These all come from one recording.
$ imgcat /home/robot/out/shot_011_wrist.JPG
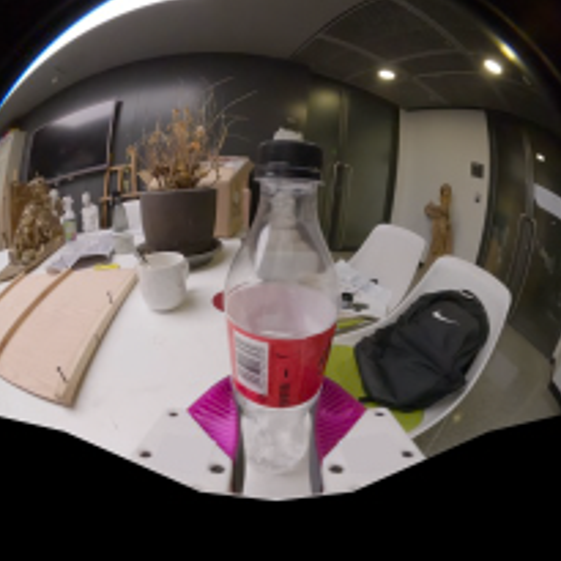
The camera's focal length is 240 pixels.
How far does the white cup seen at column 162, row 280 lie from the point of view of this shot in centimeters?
36.8 cm

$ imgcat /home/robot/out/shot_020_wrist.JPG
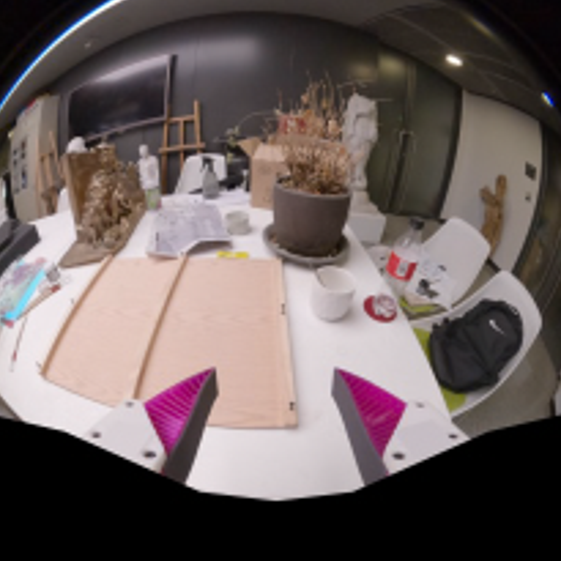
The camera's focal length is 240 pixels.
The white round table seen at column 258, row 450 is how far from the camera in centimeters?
28.9 cm

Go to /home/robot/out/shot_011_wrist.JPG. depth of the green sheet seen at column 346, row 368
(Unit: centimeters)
70.2 cm

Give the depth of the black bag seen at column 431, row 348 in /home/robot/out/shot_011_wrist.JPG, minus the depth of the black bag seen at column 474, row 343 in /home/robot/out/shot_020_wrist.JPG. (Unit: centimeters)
-9.6 cm

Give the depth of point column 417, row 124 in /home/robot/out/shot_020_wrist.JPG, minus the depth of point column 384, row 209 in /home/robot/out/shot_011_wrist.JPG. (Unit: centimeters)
-119.6 cm

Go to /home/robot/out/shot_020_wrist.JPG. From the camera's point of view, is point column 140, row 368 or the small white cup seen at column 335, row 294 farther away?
the small white cup seen at column 335, row 294

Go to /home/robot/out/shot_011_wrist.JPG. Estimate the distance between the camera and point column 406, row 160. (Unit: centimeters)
318.2 cm

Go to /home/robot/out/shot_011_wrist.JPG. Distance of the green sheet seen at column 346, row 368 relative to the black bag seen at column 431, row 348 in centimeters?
27.5 cm

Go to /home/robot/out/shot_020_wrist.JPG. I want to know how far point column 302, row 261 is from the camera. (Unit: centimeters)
65.0 cm

